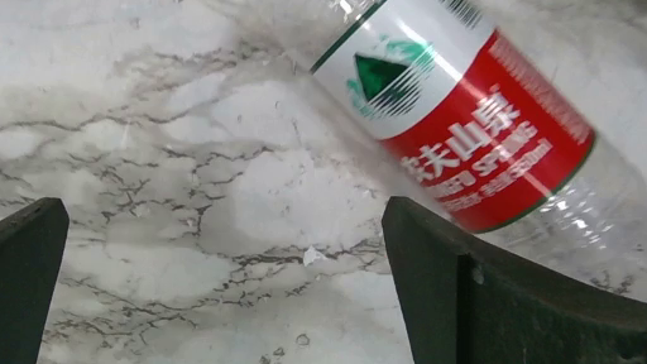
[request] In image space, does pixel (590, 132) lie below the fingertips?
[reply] No.
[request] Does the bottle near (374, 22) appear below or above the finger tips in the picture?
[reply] Above.
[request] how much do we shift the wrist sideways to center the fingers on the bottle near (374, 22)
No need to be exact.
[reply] Right: 5 cm.
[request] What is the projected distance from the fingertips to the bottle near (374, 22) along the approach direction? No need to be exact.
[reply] 7 cm.
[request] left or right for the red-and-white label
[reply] Right.
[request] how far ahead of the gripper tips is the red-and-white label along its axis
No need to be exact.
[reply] 5 cm.
